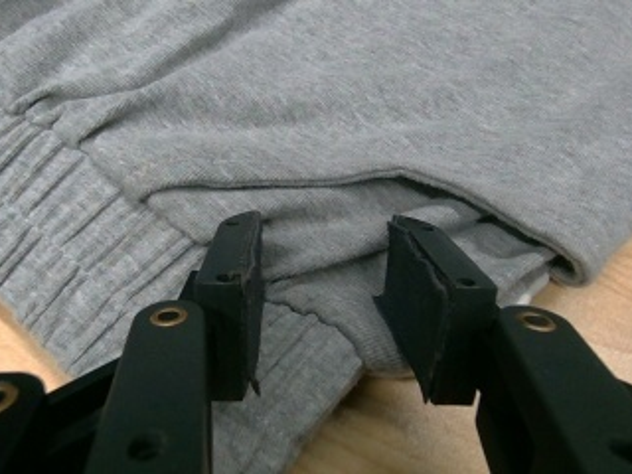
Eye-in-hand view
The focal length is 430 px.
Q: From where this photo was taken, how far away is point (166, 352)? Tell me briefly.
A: About 6.2 cm.
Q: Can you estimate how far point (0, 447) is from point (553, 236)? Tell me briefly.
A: I'd say 11.0 cm.
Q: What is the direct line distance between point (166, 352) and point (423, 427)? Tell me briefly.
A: About 6.7 cm apart.
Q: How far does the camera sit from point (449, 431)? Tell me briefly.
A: Point (449, 431) sits about 10.1 cm away.
